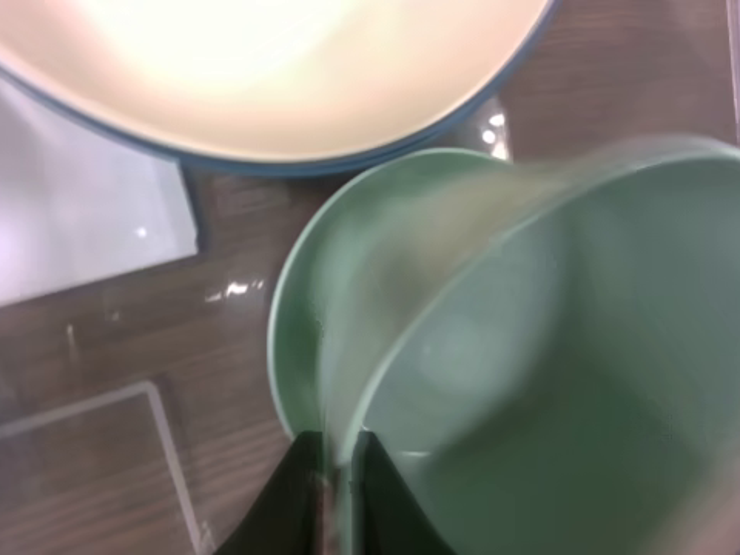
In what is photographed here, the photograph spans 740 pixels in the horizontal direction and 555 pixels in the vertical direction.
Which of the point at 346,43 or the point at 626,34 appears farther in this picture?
the point at 626,34

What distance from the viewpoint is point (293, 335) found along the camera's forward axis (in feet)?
0.65

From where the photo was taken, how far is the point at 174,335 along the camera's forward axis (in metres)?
0.18

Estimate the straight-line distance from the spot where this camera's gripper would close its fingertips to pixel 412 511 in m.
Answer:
0.03

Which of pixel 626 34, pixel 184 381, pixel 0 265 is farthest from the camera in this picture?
pixel 626 34

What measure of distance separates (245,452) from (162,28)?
6.22 inches

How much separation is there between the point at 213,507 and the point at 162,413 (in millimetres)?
44

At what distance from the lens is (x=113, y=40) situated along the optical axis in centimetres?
15.8

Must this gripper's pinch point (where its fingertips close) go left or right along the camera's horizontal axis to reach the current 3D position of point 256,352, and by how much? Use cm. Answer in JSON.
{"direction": "left", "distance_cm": 3.8}

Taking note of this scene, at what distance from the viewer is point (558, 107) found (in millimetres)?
244

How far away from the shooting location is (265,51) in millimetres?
177

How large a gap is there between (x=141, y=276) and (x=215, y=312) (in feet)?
0.10

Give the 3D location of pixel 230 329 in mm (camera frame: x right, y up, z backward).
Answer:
(-54, -20, -189)

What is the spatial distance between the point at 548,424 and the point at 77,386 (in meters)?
0.15

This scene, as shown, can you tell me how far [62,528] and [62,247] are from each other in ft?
0.33

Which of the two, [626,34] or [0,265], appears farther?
[626,34]

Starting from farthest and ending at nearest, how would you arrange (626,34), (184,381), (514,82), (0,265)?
(626,34) > (514,82) > (184,381) > (0,265)

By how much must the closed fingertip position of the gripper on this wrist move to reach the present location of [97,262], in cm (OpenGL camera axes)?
(-8.8, 3.9, -7.3)

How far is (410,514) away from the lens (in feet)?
0.21

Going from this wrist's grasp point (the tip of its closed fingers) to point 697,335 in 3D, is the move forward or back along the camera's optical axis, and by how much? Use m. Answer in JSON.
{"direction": "forward", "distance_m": 0.043}

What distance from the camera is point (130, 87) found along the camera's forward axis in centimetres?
15.9

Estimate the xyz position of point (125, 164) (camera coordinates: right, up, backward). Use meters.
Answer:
(-0.085, 0.039, -0.169)

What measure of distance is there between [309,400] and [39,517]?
0.339 feet

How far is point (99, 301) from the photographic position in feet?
0.56

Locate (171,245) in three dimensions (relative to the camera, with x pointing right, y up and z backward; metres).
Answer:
(-0.072, 0.011, -0.178)

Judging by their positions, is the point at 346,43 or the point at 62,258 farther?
the point at 346,43

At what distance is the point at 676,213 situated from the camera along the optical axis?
0.13m
